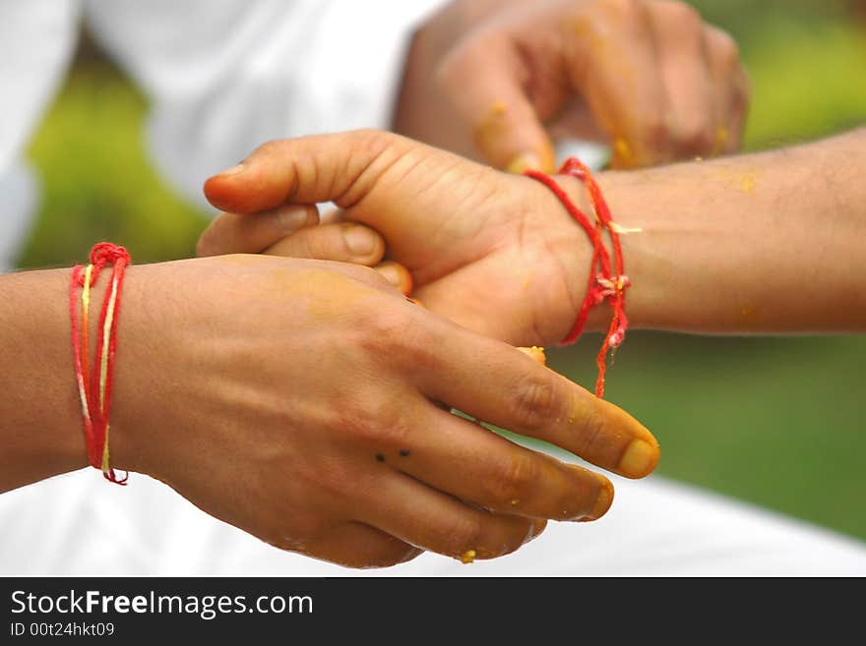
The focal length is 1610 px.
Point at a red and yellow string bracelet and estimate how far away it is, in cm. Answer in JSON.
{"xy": [104, 350], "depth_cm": 47.1}
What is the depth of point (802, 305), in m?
0.568
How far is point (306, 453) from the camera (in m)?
0.473
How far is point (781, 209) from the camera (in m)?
0.572
